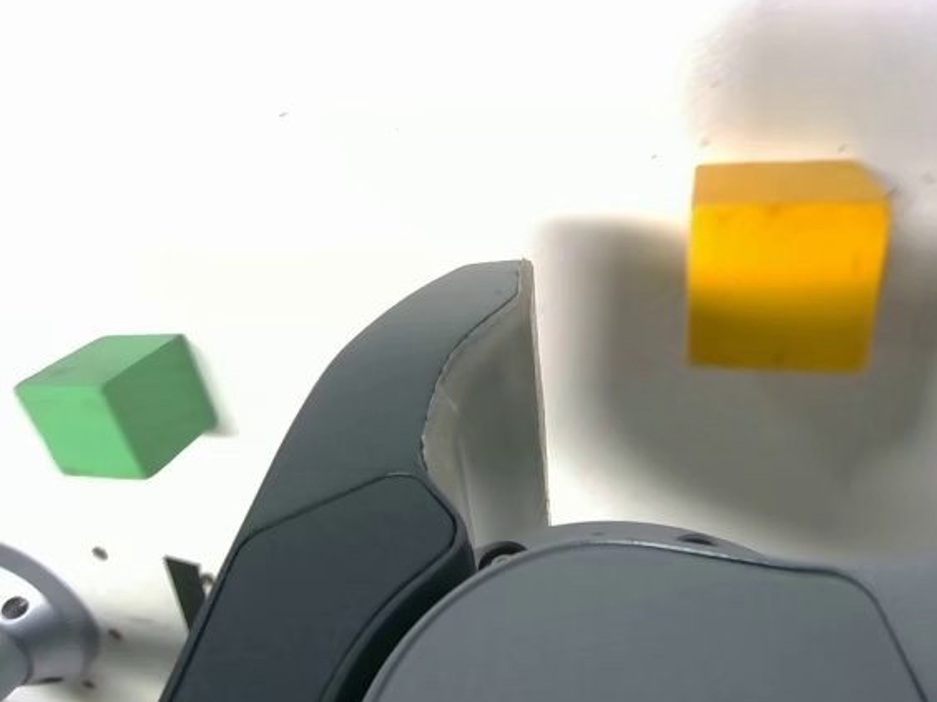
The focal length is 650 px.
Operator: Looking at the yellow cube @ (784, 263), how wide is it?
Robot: 4.0cm.
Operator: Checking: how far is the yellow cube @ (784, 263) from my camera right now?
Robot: 13.9cm.
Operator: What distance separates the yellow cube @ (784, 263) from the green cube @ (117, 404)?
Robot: 21.4cm.
